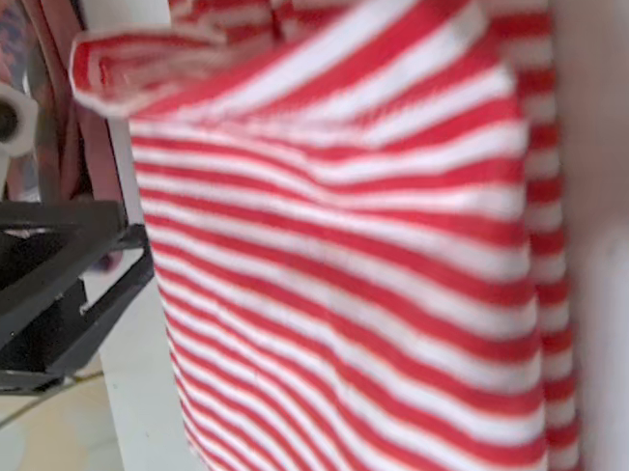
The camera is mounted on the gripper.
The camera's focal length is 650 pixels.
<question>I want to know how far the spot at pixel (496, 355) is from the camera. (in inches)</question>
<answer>4.6 inches.</answer>
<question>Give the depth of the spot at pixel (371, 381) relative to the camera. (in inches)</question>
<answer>6.0 inches.</answer>
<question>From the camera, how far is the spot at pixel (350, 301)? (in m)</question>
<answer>0.155 meters.</answer>
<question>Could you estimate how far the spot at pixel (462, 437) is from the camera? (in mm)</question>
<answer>128 millimeters.</answer>
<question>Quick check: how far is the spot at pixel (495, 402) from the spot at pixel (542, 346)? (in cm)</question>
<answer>1.3 centimeters.</answer>
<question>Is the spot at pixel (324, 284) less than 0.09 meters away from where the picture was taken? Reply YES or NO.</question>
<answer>NO.</answer>
